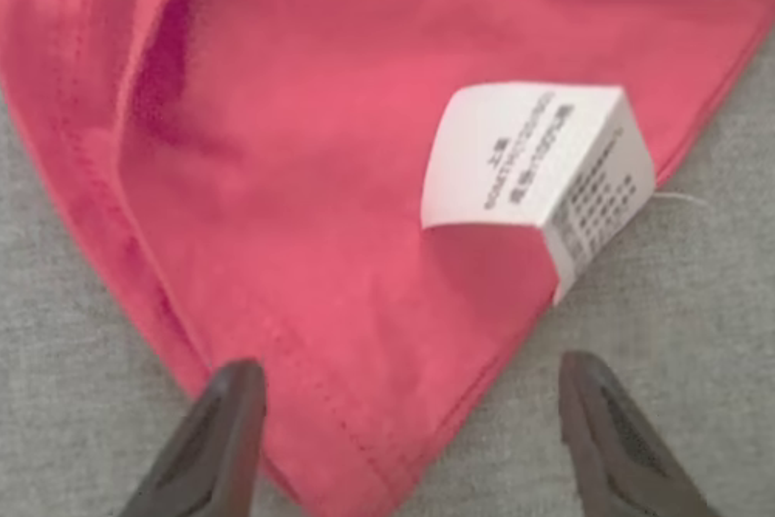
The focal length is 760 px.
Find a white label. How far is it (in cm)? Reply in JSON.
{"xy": [537, 150], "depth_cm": 11.1}
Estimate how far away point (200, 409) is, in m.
0.09
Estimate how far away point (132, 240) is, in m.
0.12
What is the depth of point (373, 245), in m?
0.13
